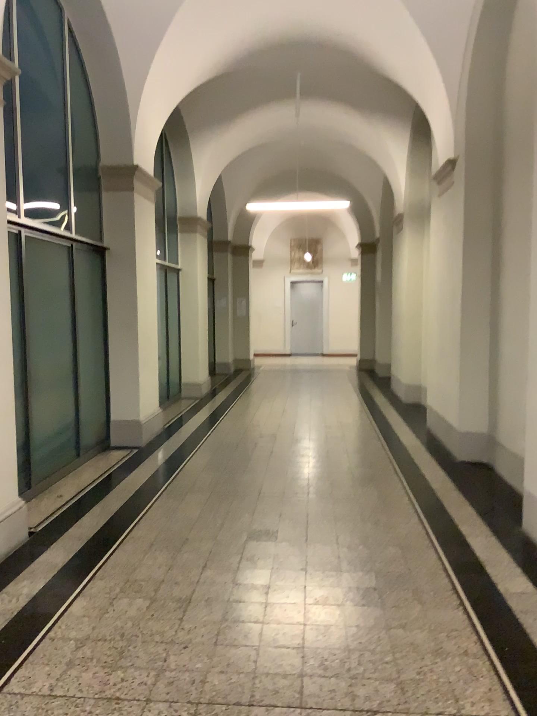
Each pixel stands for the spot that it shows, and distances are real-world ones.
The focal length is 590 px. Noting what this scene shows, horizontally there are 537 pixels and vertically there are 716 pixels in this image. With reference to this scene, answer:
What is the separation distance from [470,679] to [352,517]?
72.3 inches

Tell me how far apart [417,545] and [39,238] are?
373 cm

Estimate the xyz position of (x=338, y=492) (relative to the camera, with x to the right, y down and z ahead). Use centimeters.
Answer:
(57, 115, 481)

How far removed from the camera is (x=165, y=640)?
2.72m

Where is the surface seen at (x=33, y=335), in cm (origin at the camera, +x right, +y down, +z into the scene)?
(-187, -12, 476)

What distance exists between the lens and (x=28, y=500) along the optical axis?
4.17 meters

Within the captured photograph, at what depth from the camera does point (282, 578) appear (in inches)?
130

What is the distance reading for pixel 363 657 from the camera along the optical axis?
8.49 feet

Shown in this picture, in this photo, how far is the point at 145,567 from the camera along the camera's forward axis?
11.4 feet

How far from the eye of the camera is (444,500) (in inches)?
176

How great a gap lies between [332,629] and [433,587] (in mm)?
700

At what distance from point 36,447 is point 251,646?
2797 mm

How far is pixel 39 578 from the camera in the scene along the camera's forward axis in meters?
3.32

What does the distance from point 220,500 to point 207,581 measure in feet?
4.50

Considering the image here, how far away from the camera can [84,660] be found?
258 cm

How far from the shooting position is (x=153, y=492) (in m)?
4.87

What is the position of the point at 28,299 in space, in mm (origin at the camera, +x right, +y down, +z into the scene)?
(-1885, -400, 4684)
